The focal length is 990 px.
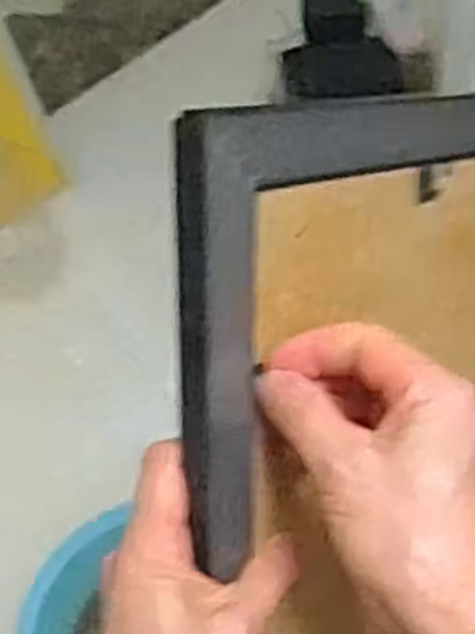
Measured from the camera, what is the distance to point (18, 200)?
5.452 feet

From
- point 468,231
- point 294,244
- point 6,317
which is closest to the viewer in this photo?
point 294,244

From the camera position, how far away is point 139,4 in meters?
2.022

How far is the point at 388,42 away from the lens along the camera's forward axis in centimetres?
151.2

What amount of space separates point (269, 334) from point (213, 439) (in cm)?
4.8

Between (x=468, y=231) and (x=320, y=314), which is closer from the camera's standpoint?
(x=320, y=314)

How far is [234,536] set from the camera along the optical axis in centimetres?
38.9

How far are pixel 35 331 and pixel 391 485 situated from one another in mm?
1428

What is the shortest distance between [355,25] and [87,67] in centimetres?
67.6

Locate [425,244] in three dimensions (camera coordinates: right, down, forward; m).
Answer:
(0.086, -0.033, 0.454)

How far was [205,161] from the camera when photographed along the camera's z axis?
0.343m

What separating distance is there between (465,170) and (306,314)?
0.116 m

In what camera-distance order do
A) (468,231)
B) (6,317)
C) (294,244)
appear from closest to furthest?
(294,244) → (468,231) → (6,317)

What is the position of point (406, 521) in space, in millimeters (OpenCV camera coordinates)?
(57, 68, 324)

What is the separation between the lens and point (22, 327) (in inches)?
66.90

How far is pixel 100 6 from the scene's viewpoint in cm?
199.9

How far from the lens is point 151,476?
1.269ft

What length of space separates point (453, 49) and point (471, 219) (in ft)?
3.084

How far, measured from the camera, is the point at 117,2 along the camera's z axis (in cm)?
200.1

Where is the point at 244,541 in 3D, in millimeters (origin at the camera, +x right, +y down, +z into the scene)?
(3, 90, 392)

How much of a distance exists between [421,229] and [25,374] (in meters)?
1.331
